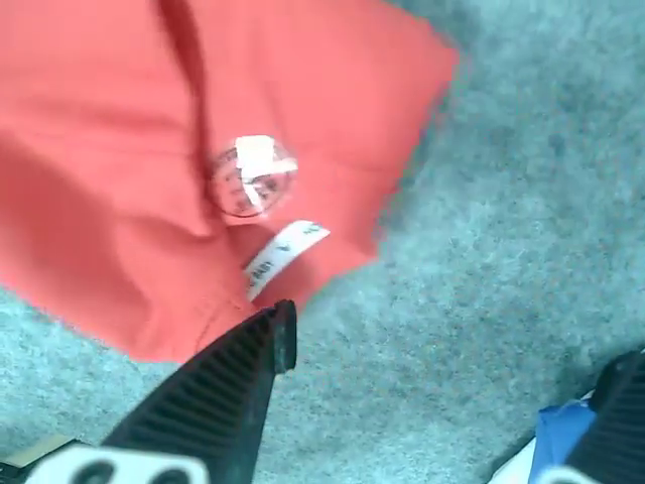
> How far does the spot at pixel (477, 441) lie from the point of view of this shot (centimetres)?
22.1 centimetres
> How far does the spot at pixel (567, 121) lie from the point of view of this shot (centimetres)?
13.9 centimetres
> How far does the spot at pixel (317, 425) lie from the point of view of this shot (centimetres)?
22.4 centimetres
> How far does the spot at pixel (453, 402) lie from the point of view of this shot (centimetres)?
20.8 centimetres
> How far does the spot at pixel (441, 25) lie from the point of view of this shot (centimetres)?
12.9 centimetres
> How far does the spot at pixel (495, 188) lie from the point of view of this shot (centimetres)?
15.2 centimetres
